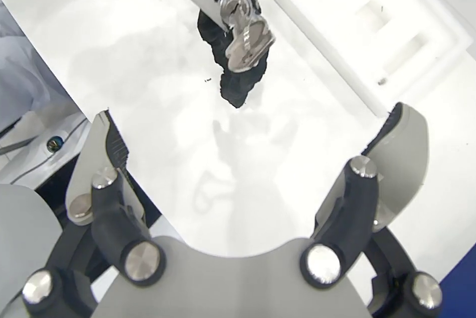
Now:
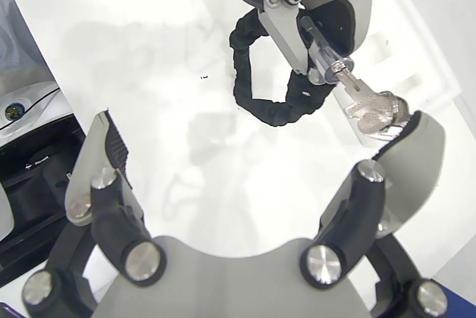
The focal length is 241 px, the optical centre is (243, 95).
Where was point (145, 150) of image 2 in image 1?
[167, 156]
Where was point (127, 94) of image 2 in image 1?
[143, 108]
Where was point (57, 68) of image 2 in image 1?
[79, 96]
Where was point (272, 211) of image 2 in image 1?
[296, 195]
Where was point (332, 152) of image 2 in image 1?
[347, 128]
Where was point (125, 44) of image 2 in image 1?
[133, 64]
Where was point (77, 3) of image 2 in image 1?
[86, 36]
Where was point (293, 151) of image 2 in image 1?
[307, 134]
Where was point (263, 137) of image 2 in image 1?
[275, 125]
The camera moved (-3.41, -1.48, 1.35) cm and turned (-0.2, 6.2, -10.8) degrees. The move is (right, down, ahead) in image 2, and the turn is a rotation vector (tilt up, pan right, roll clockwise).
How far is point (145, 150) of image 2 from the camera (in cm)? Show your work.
Match in image 1: (167, 156)
Lens distortion: small
Without the rotation = (167, 156) rotated by (0.2, -6.2, 10.8) degrees = (127, 139)
Disparity in x = 127 − 145 = -18 px
Pixels from centre = 127 − 243 = -116 px
Depth = (focal length × move right − pixels from centre × move ahead) / disparity = (241 × (-3.41) − (-116) × 1.35) / (-18) = (-821.81 − (-156.6)) / (-18) = -665.21 / (-18) = 37.0 cm
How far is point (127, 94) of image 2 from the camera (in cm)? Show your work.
Match in image 1: (143, 108)
Lens distortion: small
Without the rotation = (143, 108) rotated by (0.2, -6.2, 10.8) degrees = (110, 85)
Disparity in x = 110 − 127 = -17 px
Pixels from centre = 110 − 243 = -133 px
Depth = (focal length × move right − pixels from centre × move ahead) / disparity = (241 × (-3.41) − (-133) × 1.35) / (-17) = (-821.81 − (-179.55)) / (-17) = -642.26 / (-17) = 37.8 cm
